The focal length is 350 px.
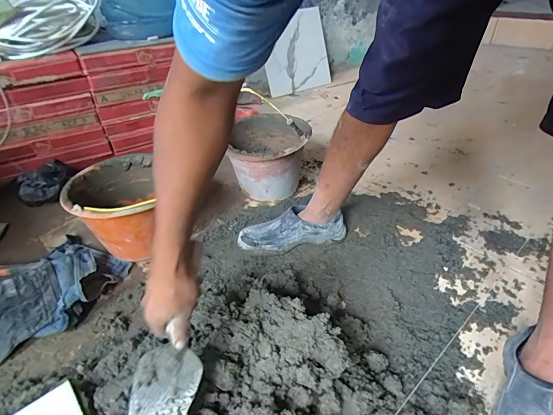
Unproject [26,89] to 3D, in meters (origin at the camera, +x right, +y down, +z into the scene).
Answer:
(-0.781, -0.369, 1.105)

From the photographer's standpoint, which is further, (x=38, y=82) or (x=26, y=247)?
(x=38, y=82)

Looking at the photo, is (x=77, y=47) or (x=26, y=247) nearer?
(x=26, y=247)

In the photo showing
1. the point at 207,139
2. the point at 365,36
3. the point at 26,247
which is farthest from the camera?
the point at 365,36

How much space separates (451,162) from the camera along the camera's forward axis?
1.224 metres

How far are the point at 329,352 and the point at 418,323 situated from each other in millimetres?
246

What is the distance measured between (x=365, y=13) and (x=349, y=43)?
0.628 feet

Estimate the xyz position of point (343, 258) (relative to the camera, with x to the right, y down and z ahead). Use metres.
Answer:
(0.168, 0.126, 0.856)

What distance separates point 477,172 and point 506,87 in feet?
2.689

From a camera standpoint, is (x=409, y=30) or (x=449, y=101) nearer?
(x=409, y=30)

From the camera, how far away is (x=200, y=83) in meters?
0.377

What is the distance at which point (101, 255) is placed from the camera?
3.074ft

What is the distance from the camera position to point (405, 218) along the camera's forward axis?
97.7cm

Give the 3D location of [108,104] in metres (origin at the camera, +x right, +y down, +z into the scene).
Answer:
(-0.586, -0.360, 1.228)

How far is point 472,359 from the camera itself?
2.071 ft

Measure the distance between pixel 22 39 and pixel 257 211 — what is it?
975 millimetres

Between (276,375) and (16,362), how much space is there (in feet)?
1.812

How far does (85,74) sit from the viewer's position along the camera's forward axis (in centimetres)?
116.8

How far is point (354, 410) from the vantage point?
51.4cm

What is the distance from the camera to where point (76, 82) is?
1.157 meters

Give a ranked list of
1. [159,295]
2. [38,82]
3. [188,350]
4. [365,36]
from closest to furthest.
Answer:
[159,295]
[188,350]
[38,82]
[365,36]

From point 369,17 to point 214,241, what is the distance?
188.7 centimetres

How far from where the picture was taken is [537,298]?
0.718 m
